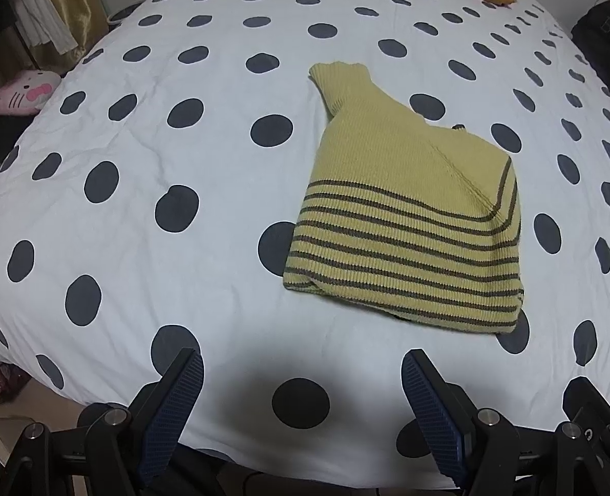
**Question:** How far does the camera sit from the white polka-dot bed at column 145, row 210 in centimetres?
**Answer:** 35.5 centimetres

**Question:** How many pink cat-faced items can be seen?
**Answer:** There is one pink cat-faced item, at the left edge.

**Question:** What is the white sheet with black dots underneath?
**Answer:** The sheet is under a folded yellow garment with dark stripes.

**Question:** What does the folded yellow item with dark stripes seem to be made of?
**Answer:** Ribbed knit fabric

